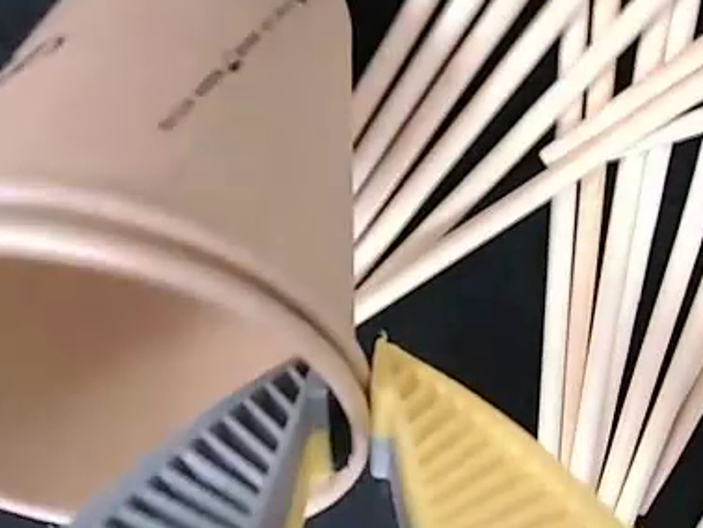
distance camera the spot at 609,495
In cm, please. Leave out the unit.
21.5
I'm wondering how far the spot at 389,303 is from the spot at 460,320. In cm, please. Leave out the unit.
1.8
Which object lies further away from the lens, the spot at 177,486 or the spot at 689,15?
spot at 689,15
